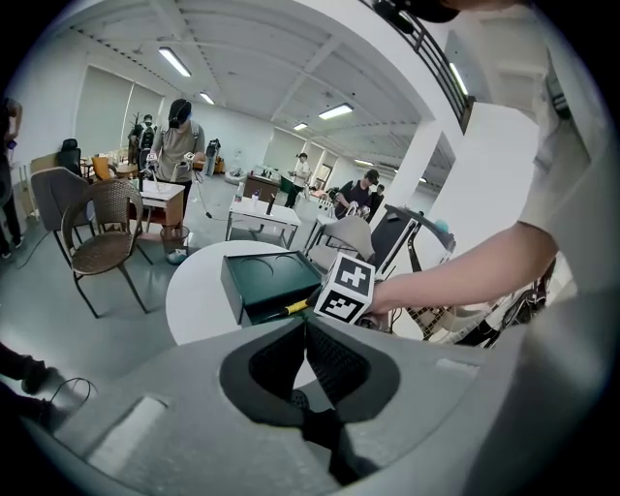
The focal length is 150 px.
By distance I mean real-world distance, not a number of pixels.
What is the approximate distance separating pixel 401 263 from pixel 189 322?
55.46 inches

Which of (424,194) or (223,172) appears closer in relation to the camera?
(424,194)

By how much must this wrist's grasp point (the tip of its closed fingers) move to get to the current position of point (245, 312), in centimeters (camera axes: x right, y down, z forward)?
(-12.1, 7.5, 13.7)

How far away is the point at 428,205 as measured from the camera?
380.6 centimetres

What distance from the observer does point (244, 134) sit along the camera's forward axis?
14.347 ft

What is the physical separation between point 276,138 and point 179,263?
5412mm

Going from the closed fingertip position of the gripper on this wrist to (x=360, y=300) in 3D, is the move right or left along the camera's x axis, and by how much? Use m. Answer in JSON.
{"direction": "right", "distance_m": 0.064}

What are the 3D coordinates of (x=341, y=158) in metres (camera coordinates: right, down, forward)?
(1.245, -3.032, 4.634)

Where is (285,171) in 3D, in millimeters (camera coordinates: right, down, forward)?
(-804, -2795, 5262)

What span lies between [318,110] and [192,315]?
179.76 inches

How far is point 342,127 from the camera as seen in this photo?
3.509m

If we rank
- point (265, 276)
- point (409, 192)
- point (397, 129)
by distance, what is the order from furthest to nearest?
point (397, 129) > point (409, 192) > point (265, 276)

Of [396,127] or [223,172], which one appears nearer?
[396,127]

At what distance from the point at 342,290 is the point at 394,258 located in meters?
1.264

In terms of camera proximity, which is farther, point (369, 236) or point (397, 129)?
point (397, 129)

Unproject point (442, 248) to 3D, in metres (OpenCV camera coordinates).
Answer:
(1.090, 0.035, 0.918)

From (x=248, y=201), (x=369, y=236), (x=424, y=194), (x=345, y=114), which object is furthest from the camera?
(x=424, y=194)

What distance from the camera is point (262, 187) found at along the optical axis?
3.239 metres

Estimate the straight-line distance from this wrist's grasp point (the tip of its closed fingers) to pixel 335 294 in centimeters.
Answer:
8.3

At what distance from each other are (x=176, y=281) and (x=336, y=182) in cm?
537.7

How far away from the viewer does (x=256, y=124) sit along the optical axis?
4238 millimetres

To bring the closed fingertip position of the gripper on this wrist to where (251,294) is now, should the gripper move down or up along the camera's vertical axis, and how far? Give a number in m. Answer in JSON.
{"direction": "down", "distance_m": 0.050}

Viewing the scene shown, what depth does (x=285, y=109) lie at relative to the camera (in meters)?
3.414

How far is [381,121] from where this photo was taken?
2282 millimetres

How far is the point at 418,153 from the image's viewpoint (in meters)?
1.441

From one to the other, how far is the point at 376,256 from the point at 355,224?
39.1cm

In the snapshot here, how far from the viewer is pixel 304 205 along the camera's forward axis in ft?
13.389
